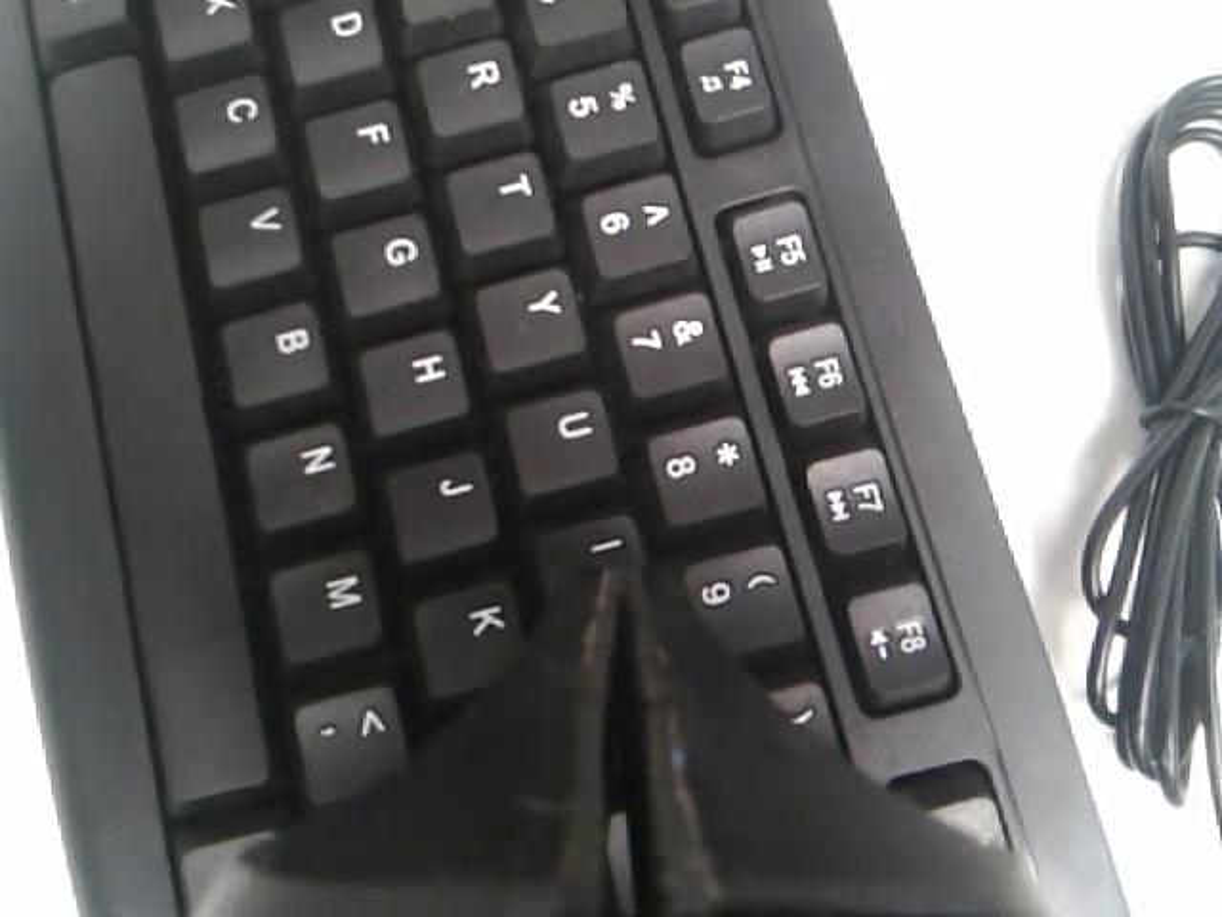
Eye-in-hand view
### In the real world, how long is the space bar seen at (149, 400)? Tell me briefly.
My estimate is 11.1cm.

### Depth reading at the space bar seen at (149, 400)? Tell me briefly.
Maybe 14.0cm.

### Quick check: width of the space bar seen at (149, 400)? Tell me briefly.
About 1.5cm.

